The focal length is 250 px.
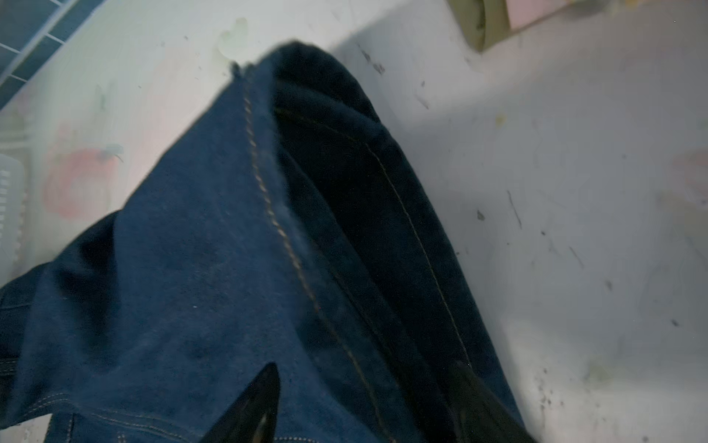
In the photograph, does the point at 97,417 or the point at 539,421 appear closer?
the point at 539,421

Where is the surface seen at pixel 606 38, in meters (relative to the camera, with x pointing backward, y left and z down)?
(-0.112, -0.110, -0.081)

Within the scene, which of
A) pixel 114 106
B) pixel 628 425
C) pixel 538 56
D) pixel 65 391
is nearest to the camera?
pixel 628 425

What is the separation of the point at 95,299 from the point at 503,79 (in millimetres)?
293

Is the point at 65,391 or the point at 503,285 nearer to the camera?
the point at 503,285

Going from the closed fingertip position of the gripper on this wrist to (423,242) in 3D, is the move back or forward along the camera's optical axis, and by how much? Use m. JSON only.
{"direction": "forward", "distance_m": 0.036}

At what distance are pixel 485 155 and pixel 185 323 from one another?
0.196 metres

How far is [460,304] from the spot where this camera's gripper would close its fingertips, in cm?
6.0

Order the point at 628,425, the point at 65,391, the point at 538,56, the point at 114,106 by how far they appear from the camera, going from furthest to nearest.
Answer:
the point at 114,106 → the point at 65,391 → the point at 538,56 → the point at 628,425

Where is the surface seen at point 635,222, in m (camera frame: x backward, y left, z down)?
(-0.104, -0.115, -0.004)

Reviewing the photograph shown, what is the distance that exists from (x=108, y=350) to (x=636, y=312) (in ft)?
0.998

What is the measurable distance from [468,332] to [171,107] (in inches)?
11.61

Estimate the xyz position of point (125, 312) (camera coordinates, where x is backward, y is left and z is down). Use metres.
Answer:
(-0.173, 0.162, 0.053)

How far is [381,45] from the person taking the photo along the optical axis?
0.502 ft

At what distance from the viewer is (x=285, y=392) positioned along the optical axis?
0.465 feet

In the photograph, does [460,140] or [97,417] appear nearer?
[460,140]

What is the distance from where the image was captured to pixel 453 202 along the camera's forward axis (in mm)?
131

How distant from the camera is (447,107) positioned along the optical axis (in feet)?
0.445

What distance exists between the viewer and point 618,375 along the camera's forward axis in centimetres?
10.2

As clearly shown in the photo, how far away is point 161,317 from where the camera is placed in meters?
0.161

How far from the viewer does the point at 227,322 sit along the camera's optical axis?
14.6 centimetres

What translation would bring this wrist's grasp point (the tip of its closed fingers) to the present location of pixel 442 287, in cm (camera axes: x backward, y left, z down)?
(-3.1, -4.3, -2.4)

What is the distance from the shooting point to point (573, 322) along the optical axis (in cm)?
10.9

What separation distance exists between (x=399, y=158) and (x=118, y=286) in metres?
0.208

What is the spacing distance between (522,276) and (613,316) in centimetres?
3.5

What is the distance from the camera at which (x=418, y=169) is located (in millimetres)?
139

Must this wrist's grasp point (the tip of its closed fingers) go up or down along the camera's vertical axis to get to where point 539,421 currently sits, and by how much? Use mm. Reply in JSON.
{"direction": "down", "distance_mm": 29}
